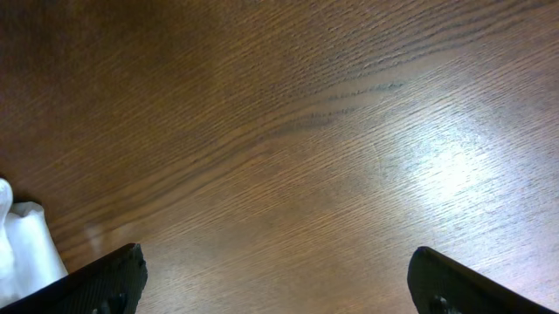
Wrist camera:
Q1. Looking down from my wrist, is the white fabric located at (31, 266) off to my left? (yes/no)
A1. Yes

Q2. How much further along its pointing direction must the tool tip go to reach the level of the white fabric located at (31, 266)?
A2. ~10.5 cm

